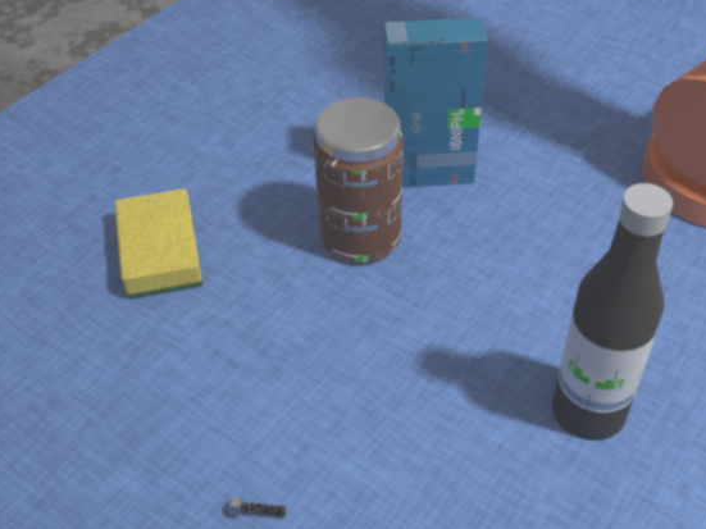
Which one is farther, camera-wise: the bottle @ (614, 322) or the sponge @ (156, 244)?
sponge
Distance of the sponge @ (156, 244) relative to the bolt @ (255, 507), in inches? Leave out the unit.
10.5
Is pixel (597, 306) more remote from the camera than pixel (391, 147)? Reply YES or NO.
NO.
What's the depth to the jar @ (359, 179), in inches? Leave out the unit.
30.8
